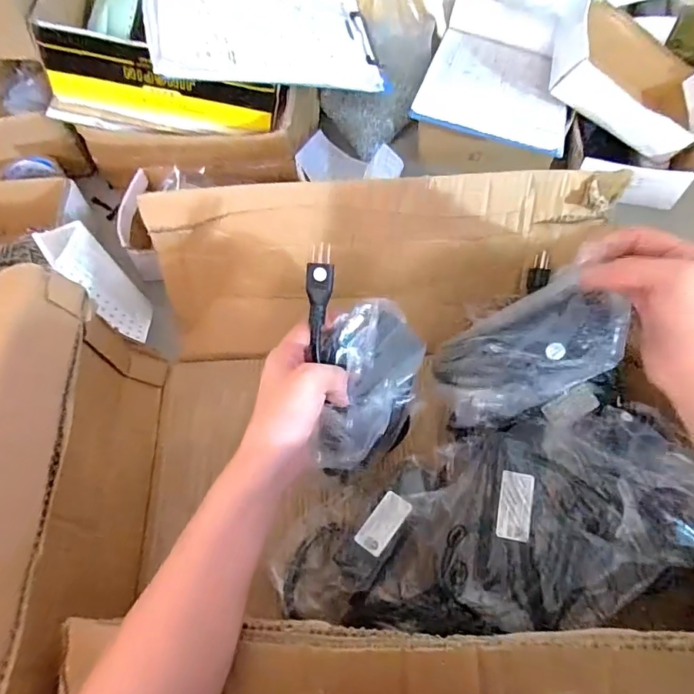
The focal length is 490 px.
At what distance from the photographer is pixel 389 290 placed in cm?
59.9

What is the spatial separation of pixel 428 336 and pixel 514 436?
0.203 m

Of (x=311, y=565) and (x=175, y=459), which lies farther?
(x=175, y=459)

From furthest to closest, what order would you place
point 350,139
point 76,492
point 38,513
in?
1. point 350,139
2. point 76,492
3. point 38,513

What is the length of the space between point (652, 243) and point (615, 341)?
0.348 feet

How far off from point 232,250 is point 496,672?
474mm

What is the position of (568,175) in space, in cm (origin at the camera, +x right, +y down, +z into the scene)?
(24.4, -18.8, 53.6)

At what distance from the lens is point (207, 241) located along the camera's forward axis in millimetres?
562

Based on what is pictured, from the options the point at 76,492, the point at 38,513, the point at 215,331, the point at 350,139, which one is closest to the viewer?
the point at 38,513

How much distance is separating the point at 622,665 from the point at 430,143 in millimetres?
691

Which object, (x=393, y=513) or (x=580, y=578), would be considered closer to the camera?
(x=580, y=578)

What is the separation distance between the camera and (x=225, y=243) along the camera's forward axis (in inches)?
22.28

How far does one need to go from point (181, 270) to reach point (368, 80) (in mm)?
367

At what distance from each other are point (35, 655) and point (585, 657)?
39.0 centimetres

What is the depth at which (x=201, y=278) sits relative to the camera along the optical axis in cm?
59.1

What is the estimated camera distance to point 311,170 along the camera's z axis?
0.759m

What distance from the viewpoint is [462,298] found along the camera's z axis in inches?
24.07

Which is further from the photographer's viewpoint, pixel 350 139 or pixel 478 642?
pixel 350 139

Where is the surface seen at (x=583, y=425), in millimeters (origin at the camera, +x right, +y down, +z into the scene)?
(241, 80, 497)

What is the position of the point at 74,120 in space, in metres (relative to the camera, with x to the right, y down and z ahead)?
(-0.379, -0.315, 0.678)

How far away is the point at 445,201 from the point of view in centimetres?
54.9

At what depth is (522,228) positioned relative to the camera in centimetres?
56.5

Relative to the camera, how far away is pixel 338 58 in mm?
695
